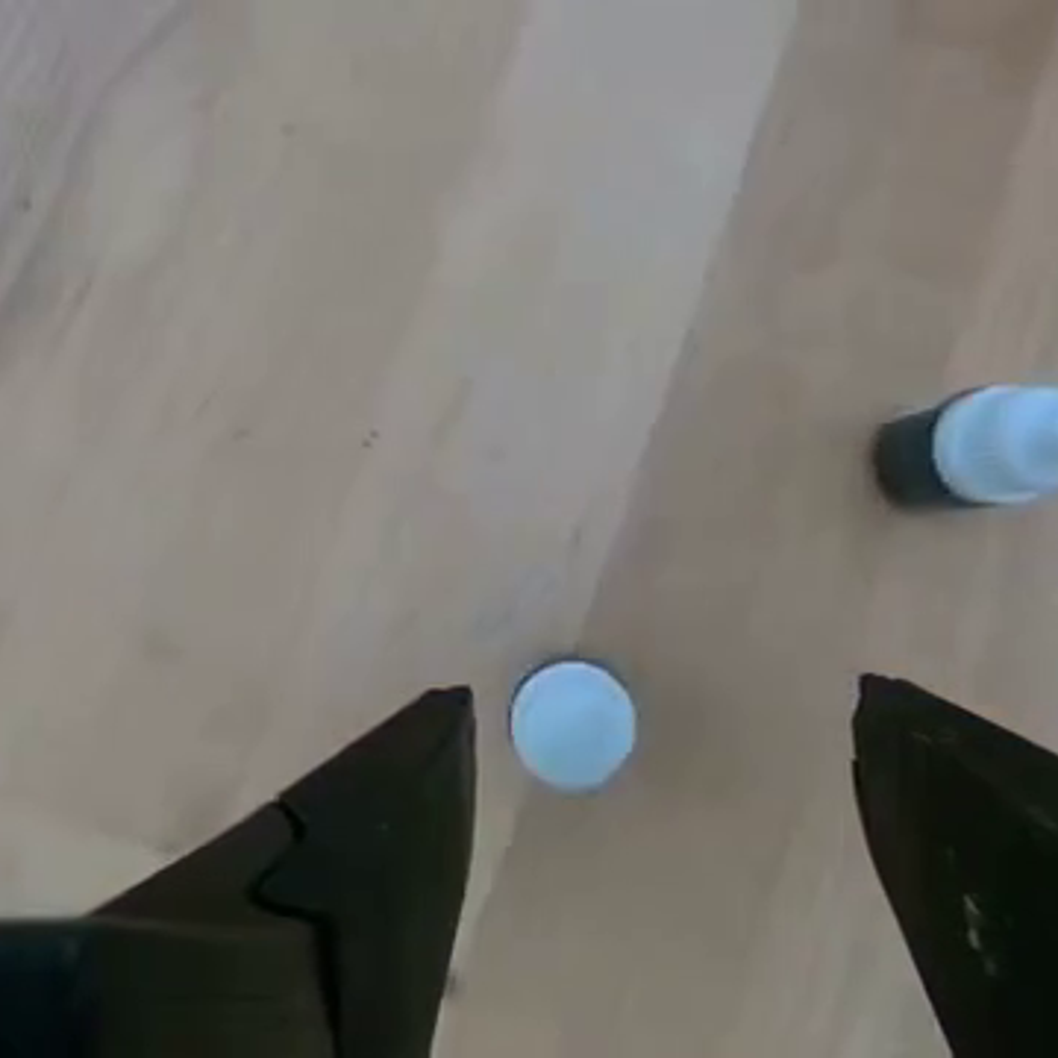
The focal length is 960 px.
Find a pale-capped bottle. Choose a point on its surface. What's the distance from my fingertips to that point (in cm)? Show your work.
Where the fingertips would meet: pixel (657, 706), depth ≈ 11.0 cm
Pale-capped bottle: pixel (568, 724), depth ≈ 13.6 cm
Ahead = object depth - fingertip depth = 13.6 - 11.0 = 2.6 cm
Right of the fingertips ≈ -1.0 cm
Down from the fingertips ≈ 0.7 cm
Straight-line distance = √(ahead² + right² + down²) = √(2.6² + (-1.0)² + 0.7²) = 2.9 cm
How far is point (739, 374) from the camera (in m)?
0.18
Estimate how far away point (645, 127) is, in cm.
17.9
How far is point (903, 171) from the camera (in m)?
0.18
